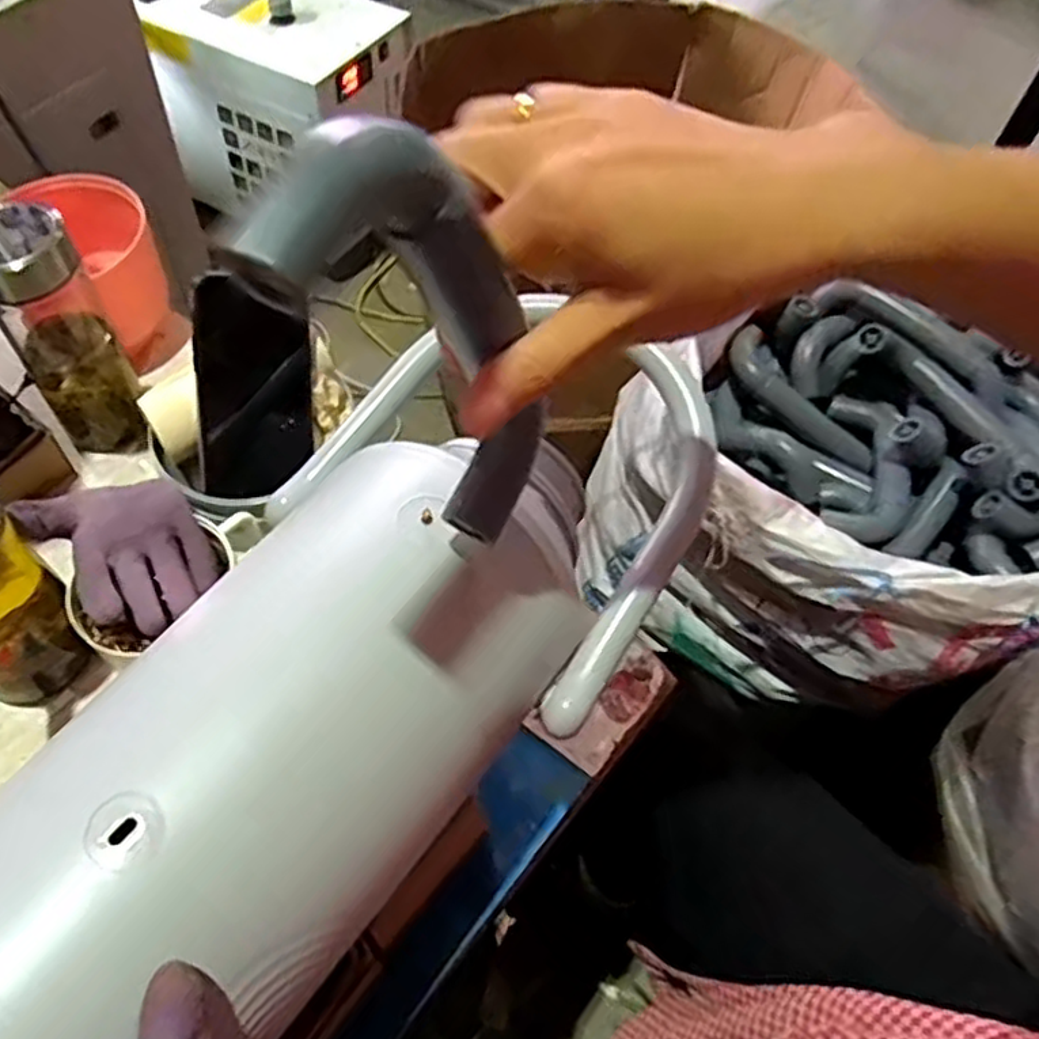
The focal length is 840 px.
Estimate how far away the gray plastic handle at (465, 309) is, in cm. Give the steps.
Edges: (282, 168), (536, 458)
Physical size ≈ 12.8 cm
Size in pixels = √((536 − 282)² + (458 − 168)²) = 386 px
Depth = focal length × physical size / size in pixels = 840 × 12.8 / 386 = 27.9 cm
